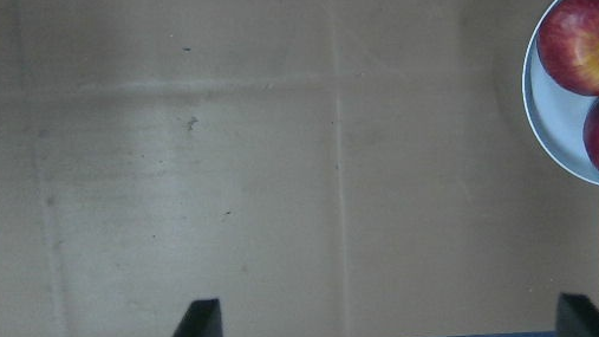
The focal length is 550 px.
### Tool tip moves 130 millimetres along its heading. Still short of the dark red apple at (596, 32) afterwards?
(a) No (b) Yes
(b)

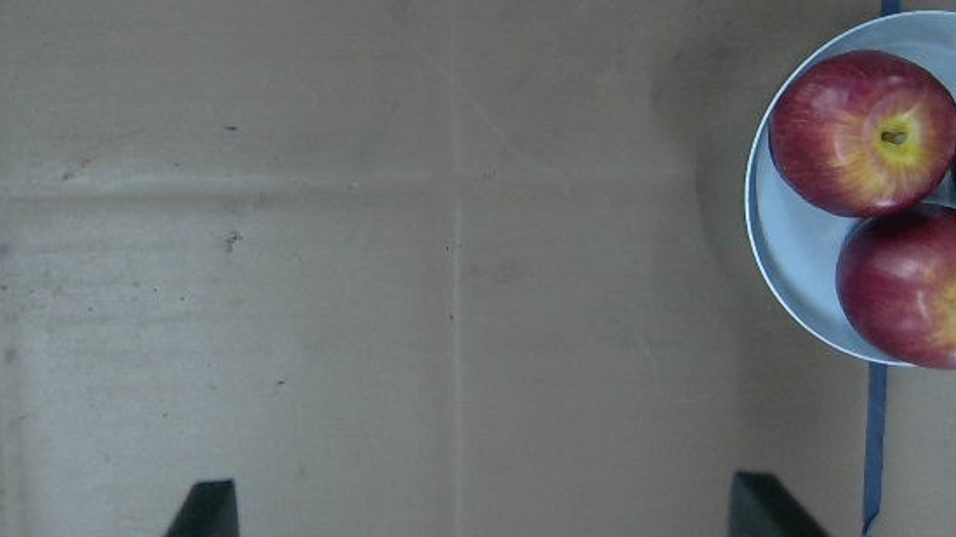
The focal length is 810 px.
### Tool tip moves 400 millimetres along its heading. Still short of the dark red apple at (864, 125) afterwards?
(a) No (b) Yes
(a)

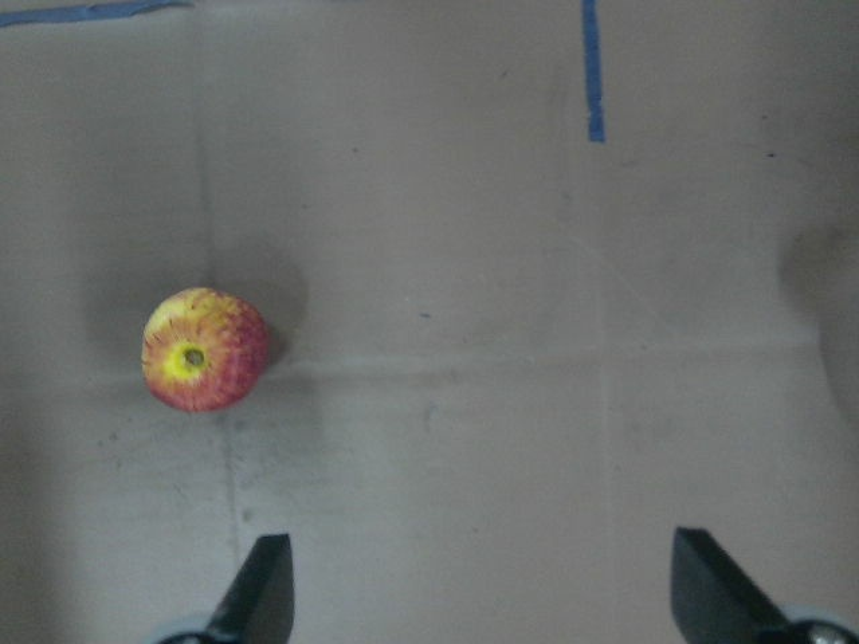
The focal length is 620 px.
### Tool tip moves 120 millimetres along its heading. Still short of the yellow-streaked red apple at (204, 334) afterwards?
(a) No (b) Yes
(b)

